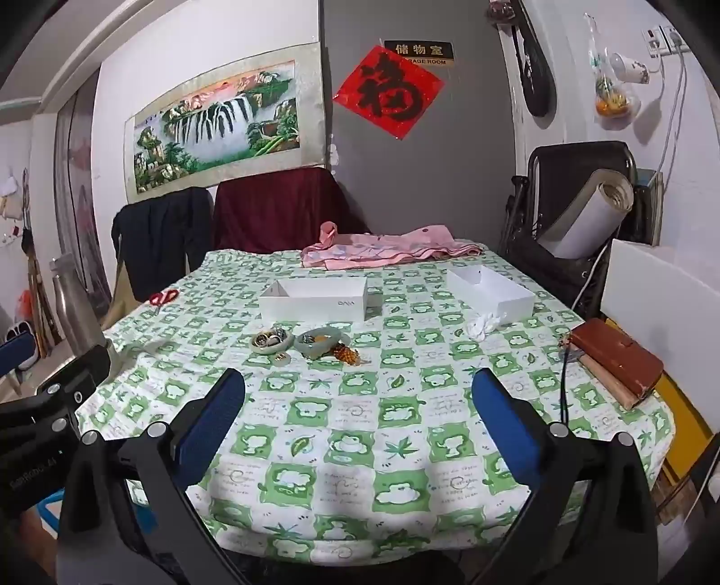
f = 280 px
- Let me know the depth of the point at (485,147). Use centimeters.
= 93.0
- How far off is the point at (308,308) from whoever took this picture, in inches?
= 19.8
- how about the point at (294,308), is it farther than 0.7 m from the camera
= Nope.
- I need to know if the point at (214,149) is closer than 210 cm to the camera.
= Yep.
